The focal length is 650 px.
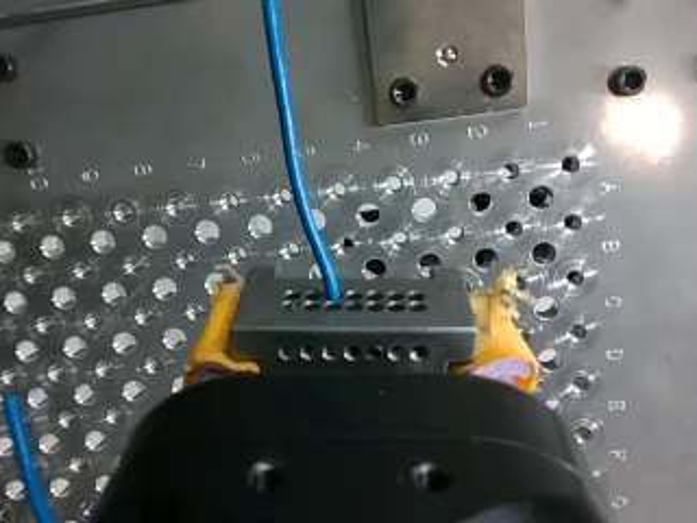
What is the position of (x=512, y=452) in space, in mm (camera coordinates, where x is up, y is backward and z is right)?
(-22, -75, 19)

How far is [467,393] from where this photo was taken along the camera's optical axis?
0.08 m

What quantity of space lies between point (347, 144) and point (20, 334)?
0.15 m

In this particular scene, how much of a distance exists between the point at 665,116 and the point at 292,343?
16.6 centimetres

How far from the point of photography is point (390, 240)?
0.772 ft

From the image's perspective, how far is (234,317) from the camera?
0.12 metres

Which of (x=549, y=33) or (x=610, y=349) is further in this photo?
(x=610, y=349)

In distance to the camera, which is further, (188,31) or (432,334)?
(188,31)

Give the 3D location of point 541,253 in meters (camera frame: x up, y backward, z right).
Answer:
(0.003, -0.233, 0.069)

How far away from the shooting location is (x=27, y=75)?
0.23m

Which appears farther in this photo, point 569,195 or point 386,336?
point 569,195

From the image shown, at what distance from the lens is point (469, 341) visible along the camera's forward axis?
11.6cm

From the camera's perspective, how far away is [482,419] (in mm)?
80

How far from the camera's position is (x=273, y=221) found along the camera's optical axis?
23.8 cm

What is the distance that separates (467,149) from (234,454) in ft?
0.56

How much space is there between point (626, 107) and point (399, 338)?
0.15 m

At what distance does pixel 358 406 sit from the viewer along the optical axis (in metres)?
0.08

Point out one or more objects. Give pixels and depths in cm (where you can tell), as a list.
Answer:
- blue cable (295, 164)
- connector (349, 317): 11.8 cm
- bolted metal plate (447, 53): 21.6 cm
